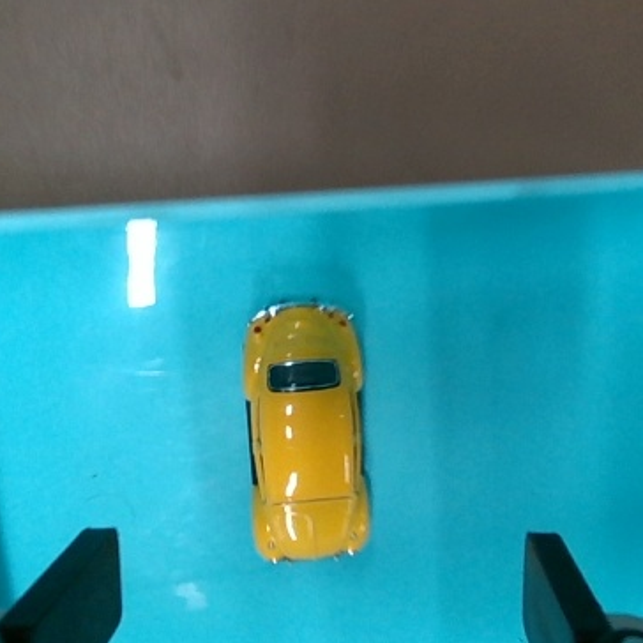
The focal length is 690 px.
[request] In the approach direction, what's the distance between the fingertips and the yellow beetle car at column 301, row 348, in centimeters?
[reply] 7.9 centimeters
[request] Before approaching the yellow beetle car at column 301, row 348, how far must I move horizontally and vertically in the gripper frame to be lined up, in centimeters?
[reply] left: 1.3 centimeters; up: 3.4 centimeters
